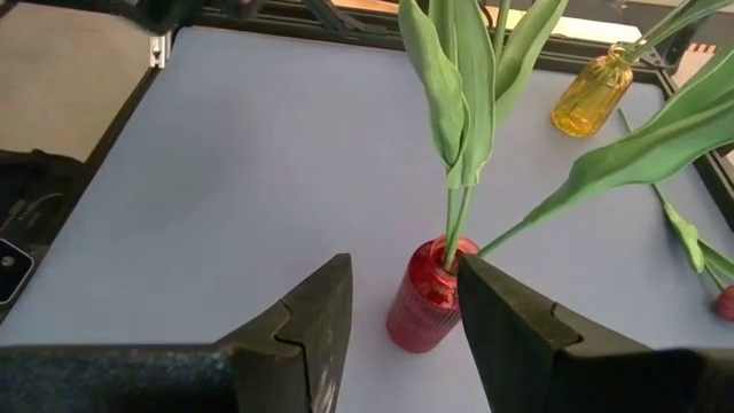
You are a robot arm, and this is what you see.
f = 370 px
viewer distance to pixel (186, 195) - 38 cm
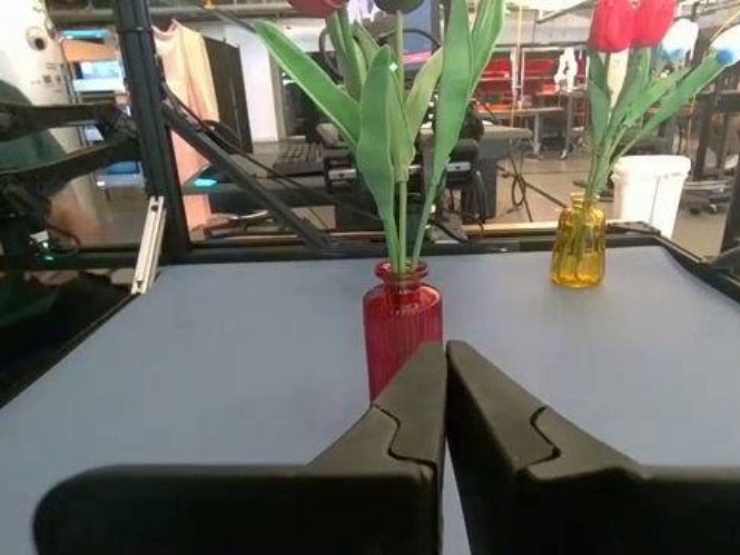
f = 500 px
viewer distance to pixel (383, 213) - 30 cm
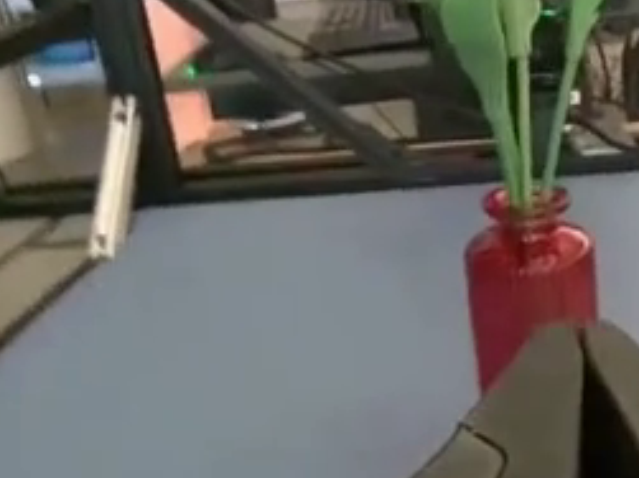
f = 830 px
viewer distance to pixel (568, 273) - 29 cm
